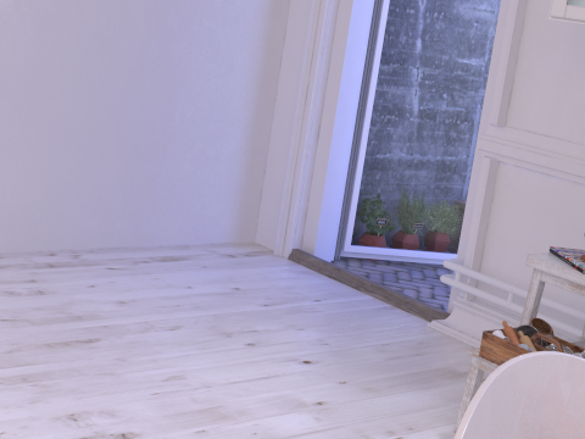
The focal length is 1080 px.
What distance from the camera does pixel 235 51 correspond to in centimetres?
484

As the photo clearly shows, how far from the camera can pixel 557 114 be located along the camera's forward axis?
151 inches

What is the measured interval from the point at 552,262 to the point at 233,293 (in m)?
1.52

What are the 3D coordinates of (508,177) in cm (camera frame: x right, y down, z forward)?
(81, -16, 401)

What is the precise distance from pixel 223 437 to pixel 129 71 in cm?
204

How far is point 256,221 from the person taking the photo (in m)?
5.17

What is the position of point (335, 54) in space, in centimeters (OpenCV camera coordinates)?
(19, -74, 480)

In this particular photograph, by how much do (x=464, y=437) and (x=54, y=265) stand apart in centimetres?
343

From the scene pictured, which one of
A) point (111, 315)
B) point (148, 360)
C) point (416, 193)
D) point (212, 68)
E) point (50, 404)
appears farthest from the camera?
point (416, 193)

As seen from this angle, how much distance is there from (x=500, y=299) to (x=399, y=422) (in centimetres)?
92

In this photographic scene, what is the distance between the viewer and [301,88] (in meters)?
4.85

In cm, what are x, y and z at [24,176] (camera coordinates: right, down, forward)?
(-106, -18, 435)

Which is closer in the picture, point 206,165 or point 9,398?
point 9,398

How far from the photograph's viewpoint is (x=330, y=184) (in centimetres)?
490

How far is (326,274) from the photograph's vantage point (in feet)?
15.7

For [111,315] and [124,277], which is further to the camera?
[124,277]

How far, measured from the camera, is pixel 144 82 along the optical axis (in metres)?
4.58

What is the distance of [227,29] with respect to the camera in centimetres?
478

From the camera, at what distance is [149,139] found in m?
4.67

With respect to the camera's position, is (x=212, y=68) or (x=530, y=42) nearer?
(x=530, y=42)

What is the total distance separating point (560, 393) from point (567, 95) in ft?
8.96

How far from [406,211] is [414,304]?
818 millimetres

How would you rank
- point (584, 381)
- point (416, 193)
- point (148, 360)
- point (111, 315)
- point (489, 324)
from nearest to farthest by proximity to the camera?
point (584, 381) → point (148, 360) → point (111, 315) → point (489, 324) → point (416, 193)
